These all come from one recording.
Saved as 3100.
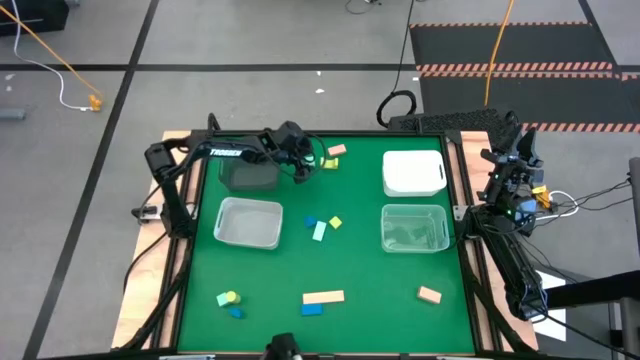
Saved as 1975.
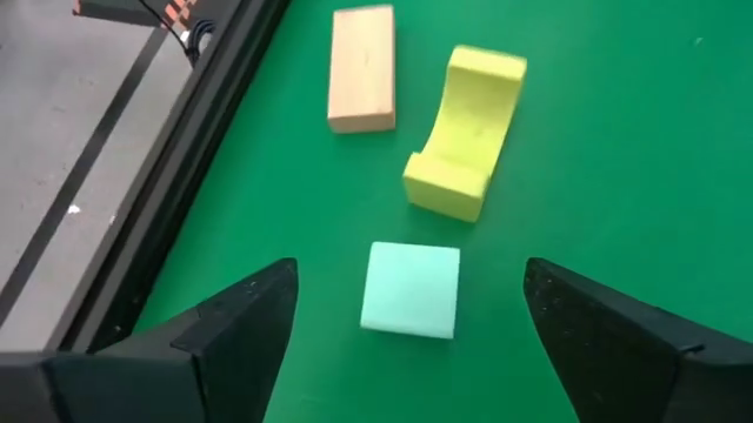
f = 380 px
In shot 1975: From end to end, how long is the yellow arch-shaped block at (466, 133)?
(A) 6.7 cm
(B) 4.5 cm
A
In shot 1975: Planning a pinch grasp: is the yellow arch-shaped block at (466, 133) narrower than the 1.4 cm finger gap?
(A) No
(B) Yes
A
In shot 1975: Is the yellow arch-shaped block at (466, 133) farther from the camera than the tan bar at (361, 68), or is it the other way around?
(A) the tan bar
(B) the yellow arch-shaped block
A
